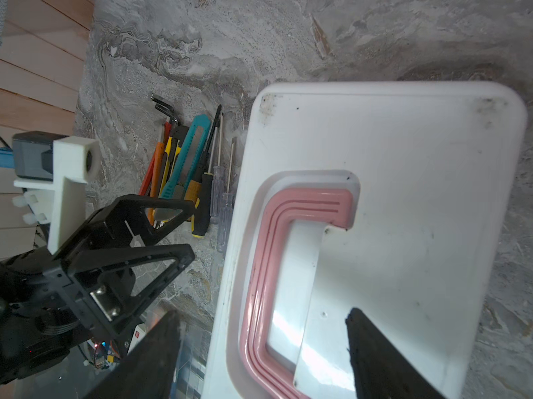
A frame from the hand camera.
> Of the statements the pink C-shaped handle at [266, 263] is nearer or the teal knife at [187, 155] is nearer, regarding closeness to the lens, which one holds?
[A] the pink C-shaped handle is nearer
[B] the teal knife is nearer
A
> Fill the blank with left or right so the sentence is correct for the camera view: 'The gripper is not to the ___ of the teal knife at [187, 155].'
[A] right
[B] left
B
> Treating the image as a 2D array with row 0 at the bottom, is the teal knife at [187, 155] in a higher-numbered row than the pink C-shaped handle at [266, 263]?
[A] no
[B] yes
B
